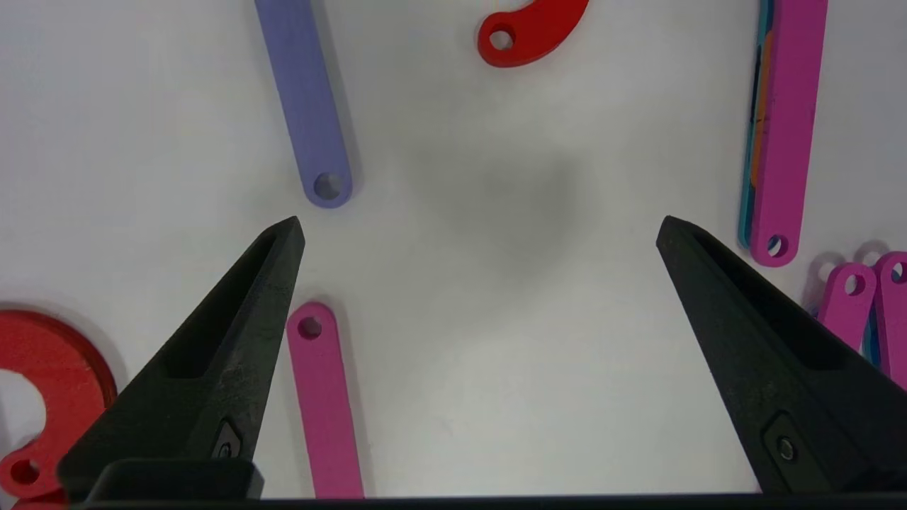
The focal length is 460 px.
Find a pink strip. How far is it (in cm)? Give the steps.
Position in the image: (322, 397)
Edges: (300, 405), (348, 397)
Apparent size = sqrt((348 - 300)**2 + (405 - 397)**2) = 49 px
True size ~ 1.9 cm
Depth = focal length * true size / apparent size = 460 * 1.9 / 49 = 17.8 cm
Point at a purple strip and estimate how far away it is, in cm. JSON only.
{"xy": [305, 106], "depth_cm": 16.6}
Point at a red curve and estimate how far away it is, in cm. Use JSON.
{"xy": [531, 32], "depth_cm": 17.1}
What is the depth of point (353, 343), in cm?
18.4
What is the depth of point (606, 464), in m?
0.201
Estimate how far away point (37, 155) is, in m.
0.165
